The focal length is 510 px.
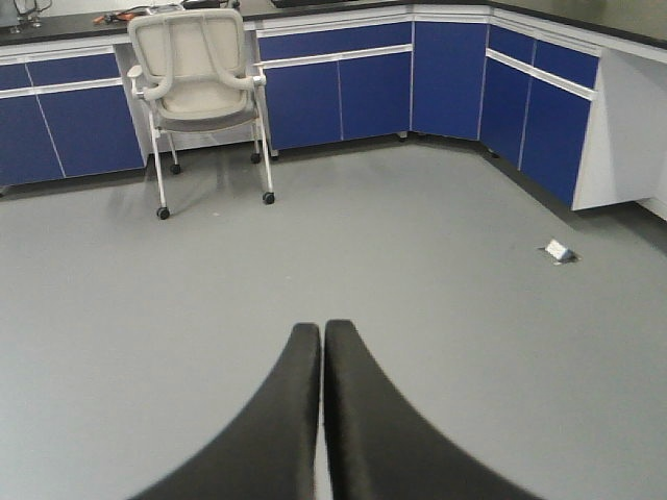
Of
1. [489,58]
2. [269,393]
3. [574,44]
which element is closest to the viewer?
[269,393]

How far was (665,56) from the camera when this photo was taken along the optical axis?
4.702ft

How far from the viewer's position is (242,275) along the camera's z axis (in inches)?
72.02

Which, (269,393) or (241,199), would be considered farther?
(241,199)

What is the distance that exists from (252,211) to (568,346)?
132.5 cm

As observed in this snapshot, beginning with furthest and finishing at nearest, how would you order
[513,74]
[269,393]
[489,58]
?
[489,58] > [513,74] > [269,393]

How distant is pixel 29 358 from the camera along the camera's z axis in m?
1.55

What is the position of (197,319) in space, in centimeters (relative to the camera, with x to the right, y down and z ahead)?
(-39.4, 28.9, 164.4)

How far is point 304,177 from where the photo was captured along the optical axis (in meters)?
2.50

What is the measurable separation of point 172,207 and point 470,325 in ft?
4.64

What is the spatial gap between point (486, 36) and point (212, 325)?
5.680 ft

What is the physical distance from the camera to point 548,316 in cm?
154.7

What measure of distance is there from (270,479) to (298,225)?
2049 millimetres

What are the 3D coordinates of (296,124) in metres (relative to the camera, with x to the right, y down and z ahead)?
(-0.128, -0.533, 2.637)

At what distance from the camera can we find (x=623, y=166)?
187.3 cm

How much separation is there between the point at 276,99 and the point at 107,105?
783mm

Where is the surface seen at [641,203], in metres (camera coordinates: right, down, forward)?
(1.235, -0.097, 2.010)

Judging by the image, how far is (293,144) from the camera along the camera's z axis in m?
2.69

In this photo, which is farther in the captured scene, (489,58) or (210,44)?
(489,58)

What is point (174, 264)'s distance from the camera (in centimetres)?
192.8

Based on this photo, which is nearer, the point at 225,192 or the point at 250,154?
the point at 225,192

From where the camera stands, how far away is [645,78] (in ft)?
5.61

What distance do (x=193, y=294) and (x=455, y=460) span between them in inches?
69.35
